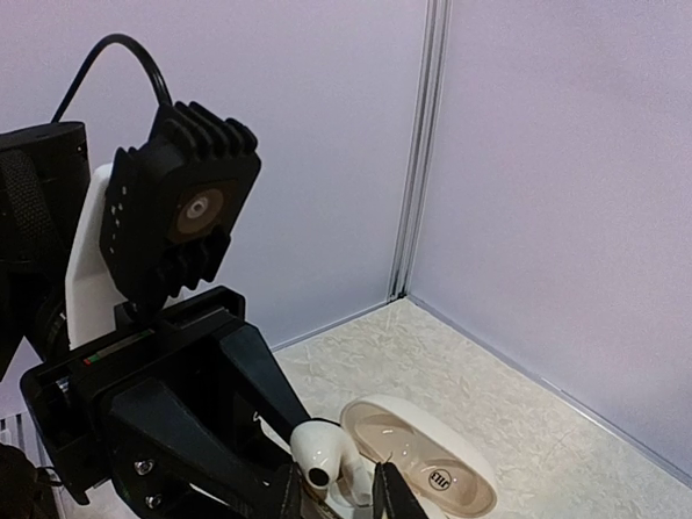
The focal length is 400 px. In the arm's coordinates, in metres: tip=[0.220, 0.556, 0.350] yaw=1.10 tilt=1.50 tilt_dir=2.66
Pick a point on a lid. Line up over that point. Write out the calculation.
Lid: pixel (439, 463)
Going straight down, the gripper lands at: (335, 483)
Offset right in the image ≈ 0.029 m
Offset up in the image ≈ 0.006 m
Image right, in the arm's axes = (cos(yaw), sin(yaw)) = (cos(1.10), sin(1.10)) = (0.454, 0.891)
Image up, in the arm's axes = (-sin(yaw), cos(yaw)) = (-0.891, 0.454)
Move = offset right × image right + offset up × image up = 0.029 × (0.454, 0.891) + 0.006 × (-0.891, 0.454) = (0.008, 0.029) m
New position = tip + move = (0.220, 0.556) + (0.008, 0.029) = (0.228, 0.585) m
Distance to move = √(0.008² + 0.029²) = 0.030 m
Lined up before the move (within 0.02 m)? 0.030 ≥ 0.02, so no
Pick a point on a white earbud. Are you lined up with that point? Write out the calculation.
White earbud: pixel (323, 449)
Going straight down, the gripper lands at: (335, 483)
Offset right in the image ≈ -0.004 m
Offset up in the image ≈ 0.007 m
Image right, in the arm's axes = (cos(yaw), sin(yaw)) = (cos(1.10), sin(1.10)) = (0.454, 0.891)
Image up, in the arm's axes = (-sin(yaw), cos(yaw)) = (-0.891, 0.454)
Move = offset right × image right + offset up × image up = -0.004 × (0.454, 0.891) + 0.007 × (-0.891, 0.454) = (-0.008, 0.000) m
New position = tip + move = (0.220, 0.556) + (-0.008, 0.000) = (0.212, 0.556) m
Distance to move = √((-0.008)² + 0.000²) = 0.008 m
Lined up (within 0.02 m)? 0.008 < 0.02, so yes
